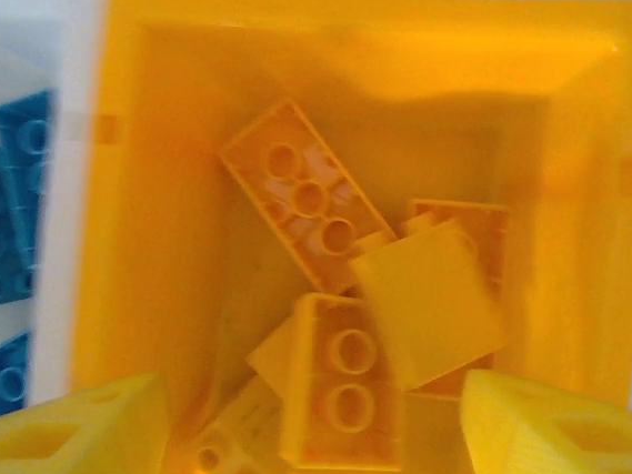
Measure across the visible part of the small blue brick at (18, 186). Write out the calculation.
Physical span ≈ 5.7 cm
Edge pixels: (16, 245), (22, 99)
Span in the image = √((22 - 16)² + (245 - 99)²) = 146 px
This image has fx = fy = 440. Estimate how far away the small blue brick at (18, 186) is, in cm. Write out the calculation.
Depth = focal length · physical span / span in the image = 440 · 5.7 / 146 = 17.2 cm
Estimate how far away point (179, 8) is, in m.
0.096
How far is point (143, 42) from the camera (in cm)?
9.9
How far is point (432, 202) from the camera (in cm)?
14.4
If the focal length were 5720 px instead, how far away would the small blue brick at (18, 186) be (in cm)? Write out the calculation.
Depth = focal length · physical span / span in the image = 5720 · 5.7 / 146 = 223.3 cm
